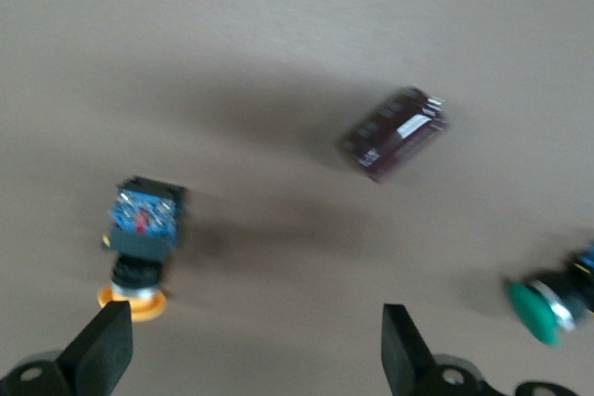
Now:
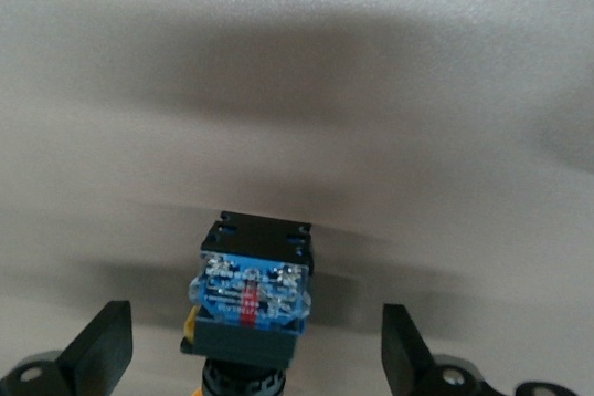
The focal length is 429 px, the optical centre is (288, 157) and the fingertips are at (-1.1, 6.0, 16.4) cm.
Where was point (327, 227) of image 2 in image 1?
[196, 190]
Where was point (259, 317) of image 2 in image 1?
[147, 229]
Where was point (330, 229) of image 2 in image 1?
[198, 192]
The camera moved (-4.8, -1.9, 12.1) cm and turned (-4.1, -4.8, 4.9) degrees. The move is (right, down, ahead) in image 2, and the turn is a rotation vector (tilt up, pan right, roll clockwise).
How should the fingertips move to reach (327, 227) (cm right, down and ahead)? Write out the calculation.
In image 1: (196, 190)
Lens distortion: small
Without the rotation = (196, 190) rotated by (4.1, 4.8, -4.9) degrees = (235, 165)
Shift in x = 235 − 327 = -92 px
Pixels from centre = 235 − 288 = -53 px
Depth = (focal length × move right − pixels from centre × move ahead) ÷ shift = (429 × (-4.8) − (-53) × 12.1) ÷ (-92) = (-2059.2 − (-641.3)) ÷ (-92) = -1417.9 ÷ (-92) = 15.4 cm
Right of the camera = (x − centre x) × depth ÷ focal length = (327 − 288) × 15.4 ÷ 429 = 1.4 cm
Down from the camera = (y − centre y) × depth ÷ focal length = (227 − 157) × 15.4 ÷ 429 = 2.5 cm
From the fingertips = (right, down, depth) − fingertips = (1.4, 2.5, 15.4) − (-1.1, 6.0, 16.4) = (2.5, -3.5, -1.0) cm
Between the fingers? no
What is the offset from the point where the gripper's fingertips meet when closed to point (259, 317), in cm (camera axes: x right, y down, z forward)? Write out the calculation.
In image 1: (147, 229)
Lens distortion: small
Without the rotation = (147, 229) rotated by (4.1, 4.8, -4.9) degrees = (192, 206)
Shift in y = 206 − 317 = -111 px
Pixels from centre = 206 − 157 = 49 px
Depth = (focal length × move down − pixels from centre × move ahead) ÷ shift = (429 × (-1.9) − 49 × 12.1) ÷ (-111) = (-815.1 − 592.9) ÷ (-111) = -1408 ÷ (-111) = 12.7 cm
Right of the camera = (x − centre x) × depth ÷ focal length = (259 − 288) × 12.7 ÷ 429 = -0.9 cm
Down from the camera = (y − centre y) × depth ÷ focal length = (317 − 157) × 12.7 ÷ 429 = 4.7 cm
From the fingertips = (right, down, depth) − fingertips = (-0.9, 4.7, 12.7) − (-1.1, 6.0, 16.4) = (0.2, -1.3, -3.7) cm
Between the fingers? maybe
